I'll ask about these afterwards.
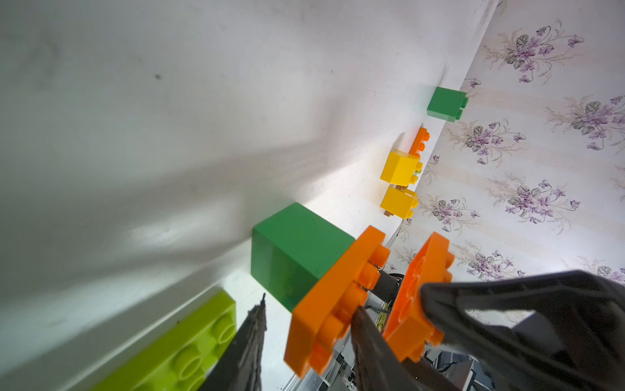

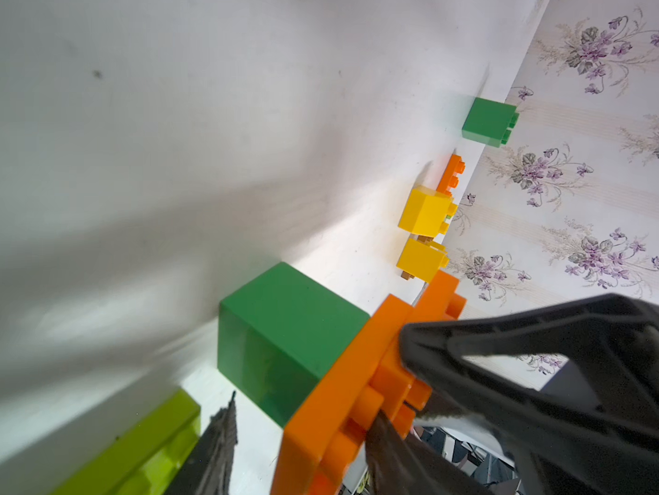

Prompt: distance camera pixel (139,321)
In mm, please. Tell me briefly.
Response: I'd estimate 70 mm.

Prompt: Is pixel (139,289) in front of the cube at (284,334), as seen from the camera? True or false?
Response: True

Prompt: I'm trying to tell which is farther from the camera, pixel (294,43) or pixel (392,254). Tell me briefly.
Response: My answer is pixel (392,254).

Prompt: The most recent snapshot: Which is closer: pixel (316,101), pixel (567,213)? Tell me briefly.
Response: I'd say pixel (316,101).

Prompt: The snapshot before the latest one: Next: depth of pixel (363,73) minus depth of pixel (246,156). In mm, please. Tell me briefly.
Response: Looks like 42 mm.

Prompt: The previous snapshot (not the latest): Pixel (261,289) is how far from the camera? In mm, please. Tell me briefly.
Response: That's 132 mm.

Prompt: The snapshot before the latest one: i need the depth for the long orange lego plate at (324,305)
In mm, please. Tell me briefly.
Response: 77 mm from the camera.

